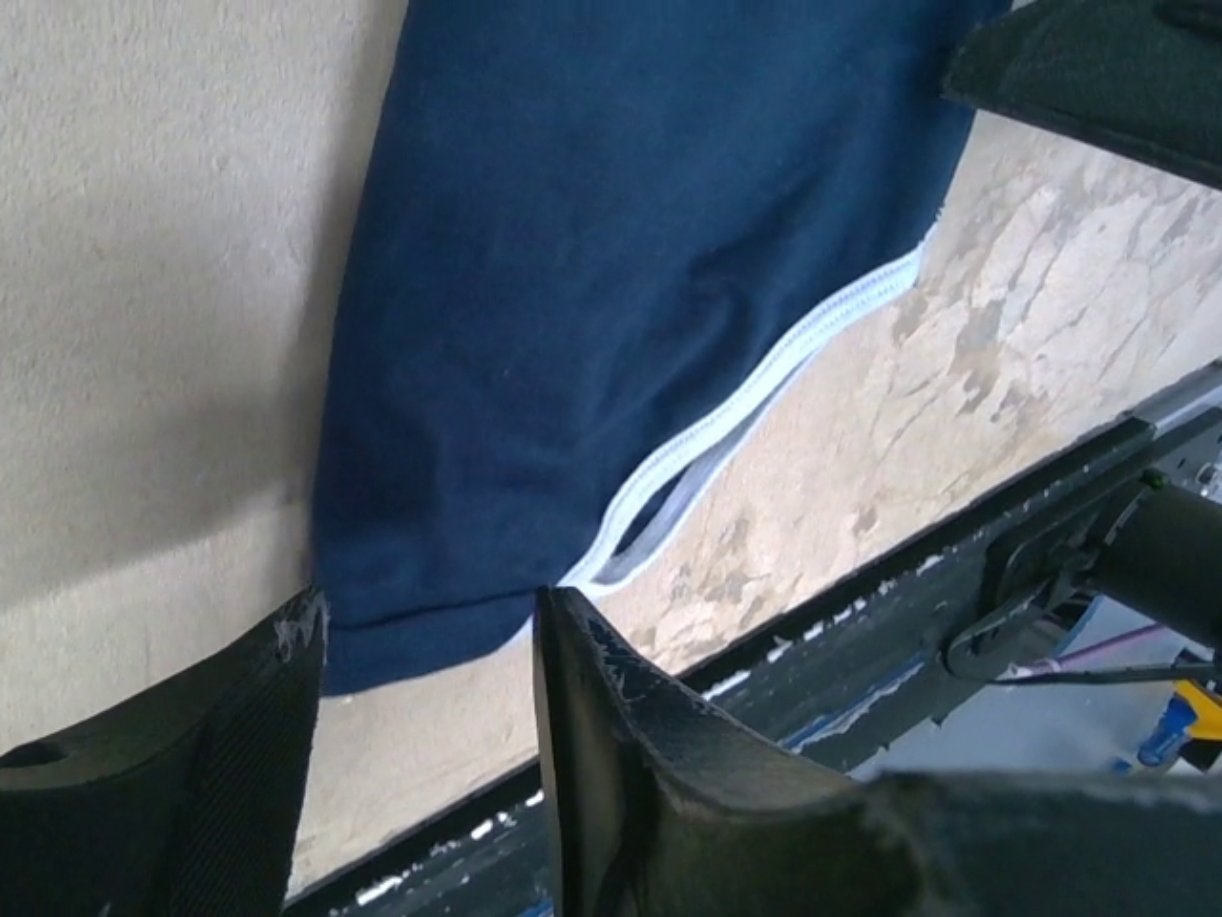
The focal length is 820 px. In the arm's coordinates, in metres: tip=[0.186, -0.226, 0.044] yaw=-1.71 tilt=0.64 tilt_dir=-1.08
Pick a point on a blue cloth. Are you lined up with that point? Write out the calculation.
Blue cloth: pixel (659, 163)
Where the gripper would land, going straight down: (374, 525)
Error right in the image ≈ 0.066 m
Error up in the image ≈ 0.069 m
Image right, in the arm's axes = (cos(yaw), sin(yaw)) = (cos(-1.71), sin(-1.71)) = (-0.139, -0.990)
Image up, in the arm's axes = (-sin(yaw), cos(yaw)) = (0.990, -0.139)
Move = error right × image right + error up × image up = 0.066 × (-0.139, -0.990) + 0.069 × (0.990, -0.139) = (0.059, -0.075) m
Target = tip + move = (0.186, -0.226) + (0.059, -0.075) = (0.245, -0.301) m
Length of the move = √(0.059² + (-0.075)²) = 0.095 m
Lined up (within 0.02 m)? 0.095 ≥ 0.02, so no
